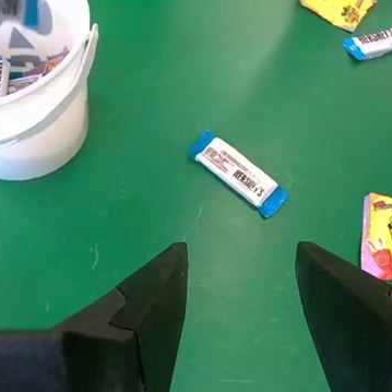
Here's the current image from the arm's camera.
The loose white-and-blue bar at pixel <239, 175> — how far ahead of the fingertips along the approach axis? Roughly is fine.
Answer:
Approx. 20cm.
